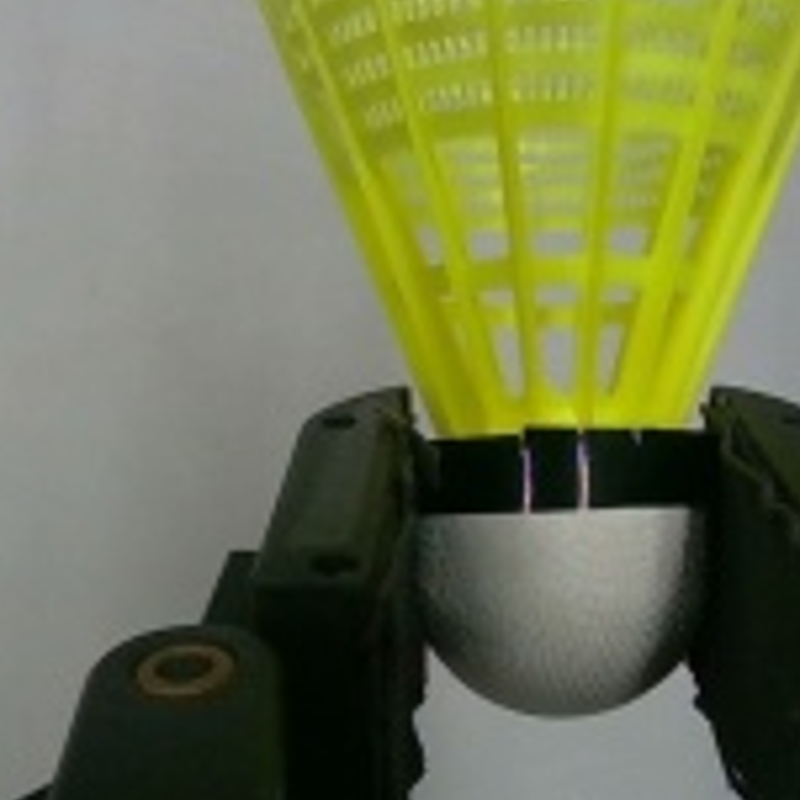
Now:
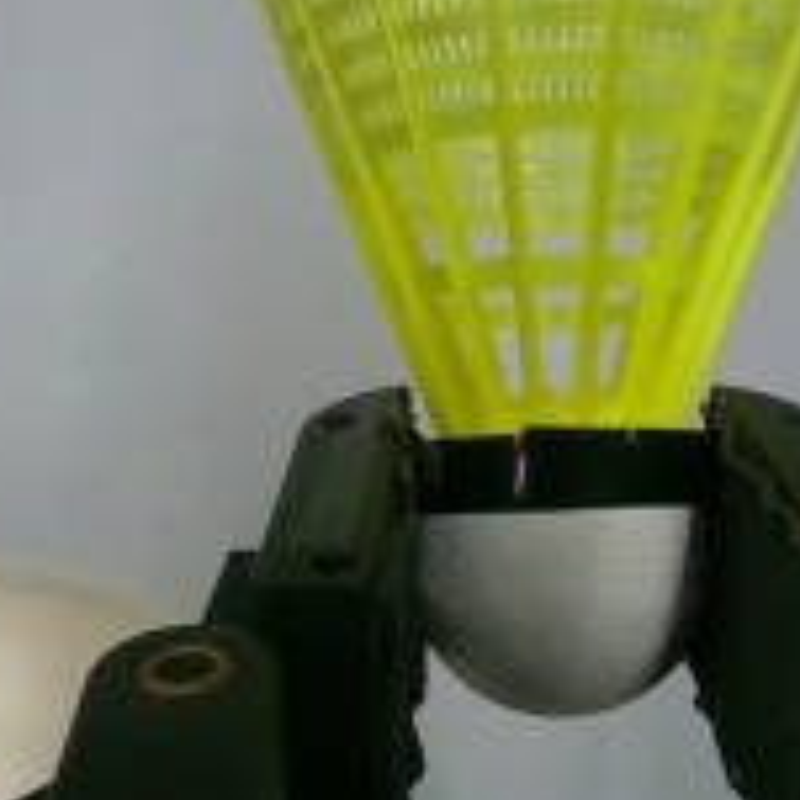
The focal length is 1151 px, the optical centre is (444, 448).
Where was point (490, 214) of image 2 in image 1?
moved
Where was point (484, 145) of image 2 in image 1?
moved
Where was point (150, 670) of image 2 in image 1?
on the gripper
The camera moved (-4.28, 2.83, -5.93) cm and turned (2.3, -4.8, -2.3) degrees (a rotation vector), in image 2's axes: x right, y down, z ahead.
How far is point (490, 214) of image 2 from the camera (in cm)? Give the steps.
Match in image 1: it moved, so can't triangulate
Depth ≈ 9.0 cm
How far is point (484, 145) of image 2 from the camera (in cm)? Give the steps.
Match in image 1: it moved, so can't triangulate
Depth ≈ 8.8 cm
